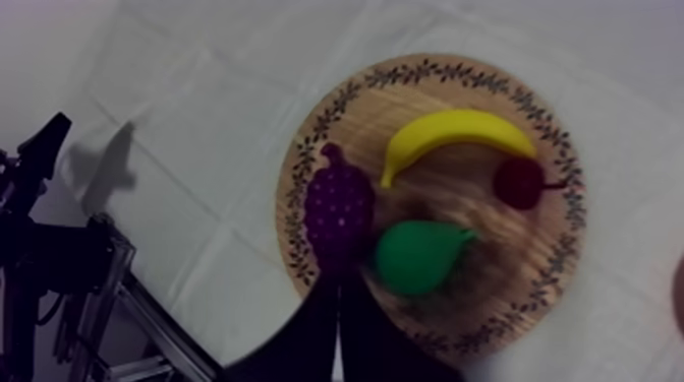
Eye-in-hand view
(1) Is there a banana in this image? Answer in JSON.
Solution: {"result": true}
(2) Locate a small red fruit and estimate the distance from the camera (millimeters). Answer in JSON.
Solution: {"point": [518, 181], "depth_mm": 311}
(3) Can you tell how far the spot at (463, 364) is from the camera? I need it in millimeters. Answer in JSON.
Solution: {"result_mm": 339}
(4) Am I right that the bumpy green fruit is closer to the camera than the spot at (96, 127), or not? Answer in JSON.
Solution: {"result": null}
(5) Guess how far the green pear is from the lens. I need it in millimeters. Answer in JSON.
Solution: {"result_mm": 316}
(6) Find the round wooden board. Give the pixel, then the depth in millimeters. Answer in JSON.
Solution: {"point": [315, 132], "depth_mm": 411}
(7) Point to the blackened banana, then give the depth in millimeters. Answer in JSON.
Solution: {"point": null, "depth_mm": null}
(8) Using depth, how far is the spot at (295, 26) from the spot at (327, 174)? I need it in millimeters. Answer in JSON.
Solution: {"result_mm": 209}
